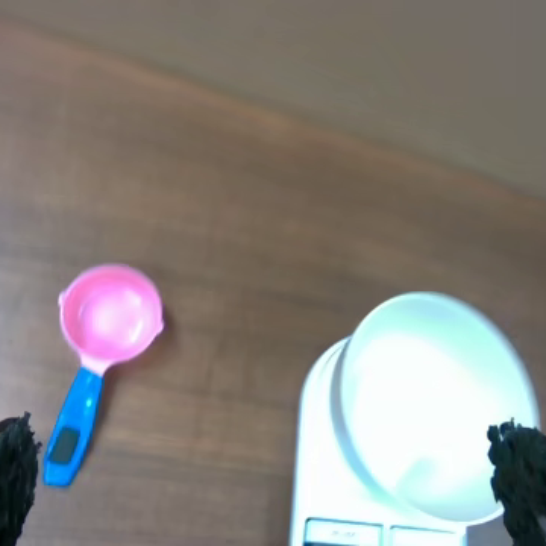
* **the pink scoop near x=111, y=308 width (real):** 7.5cm
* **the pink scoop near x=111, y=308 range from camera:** 40.0cm
